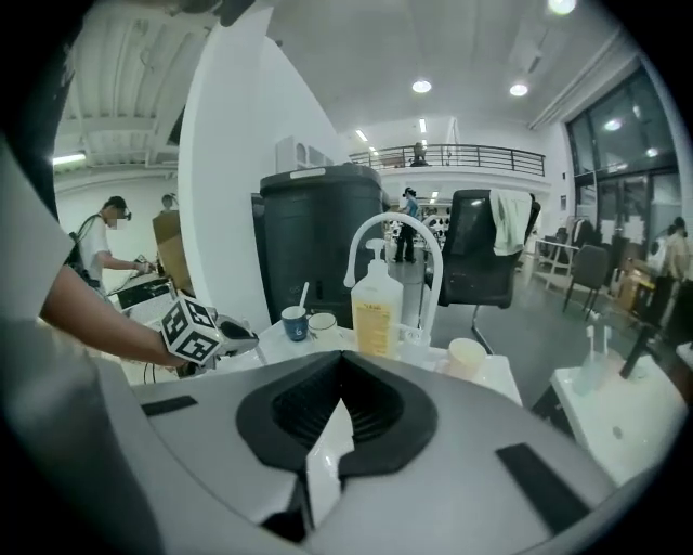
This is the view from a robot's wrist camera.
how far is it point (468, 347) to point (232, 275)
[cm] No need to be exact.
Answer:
76 centimetres
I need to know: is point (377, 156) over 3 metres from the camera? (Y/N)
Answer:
Y
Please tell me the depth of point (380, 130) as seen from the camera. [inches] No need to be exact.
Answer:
Depth: 173 inches.
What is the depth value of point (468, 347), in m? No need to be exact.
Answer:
That's 0.28 metres.
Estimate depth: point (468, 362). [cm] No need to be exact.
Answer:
Maybe 25 centimetres.
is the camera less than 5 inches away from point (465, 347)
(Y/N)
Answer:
N
